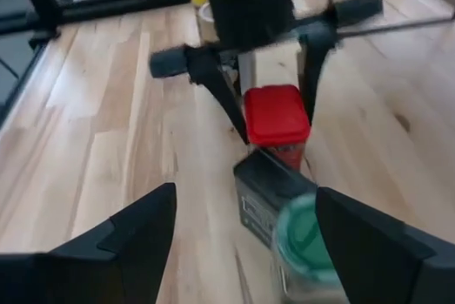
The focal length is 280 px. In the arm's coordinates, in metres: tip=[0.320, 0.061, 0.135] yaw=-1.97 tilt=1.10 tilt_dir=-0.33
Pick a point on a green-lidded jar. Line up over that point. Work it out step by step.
Green-lidded jar: pixel (304, 272)
Spot straight below the gripper: (263, 298)
Error right in the image ≈ 0.021 m
Error up in the image ≈ -0.016 m (measured parallel to the ground, though from here the point appears above the landing spot)
Image right, in the arm's axes = (cos(yaw), sin(yaw)) = (cos(-1.97), sin(-1.97)) = (-0.389, -0.921)
Image up, in the arm's axes = (-sin(yaw), cos(yaw)) = (0.921, -0.389)
Move = error right × image right + error up × image up = 0.021 × (-0.389, -0.921) + (-0.016) × (0.921, -0.389) = (-0.023, -0.013) m
Target = tip + move = (0.320, 0.061) + (-0.023, -0.013) = (0.297, 0.048) m
Length of the move = √((-0.023)² + (-0.013)²) = 0.026 m
Lined up before moving (within 0.02 m)? 0.026 ≥ 0.02, so no
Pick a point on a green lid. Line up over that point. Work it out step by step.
Green lid: pixel (300, 243)
Spot straight below the gripper: (263, 298)
Error right in the image ≈ 0.021 m
Error up in the image ≈ -0.003 m
Image right, in the arm's axes = (cos(yaw), sin(yaw)) = (cos(-1.97), sin(-1.97)) = (-0.389, -0.921)
Image up, in the arm's axes = (-sin(yaw), cos(yaw)) = (0.921, -0.389)
Move = error right × image right + error up × image up = 0.021 × (-0.389, -0.921) + (-0.003) × (0.921, -0.389) = (-0.011, -0.018) m
Target = tip + move = (0.320, 0.061) + (-0.011, -0.018) = (0.309, 0.043) m
Length of the move = √((-0.011)² + (-0.018)²) = 0.021 m
Lined up before moving (within 0.02 m)? 0.021 ≥ 0.02, so no
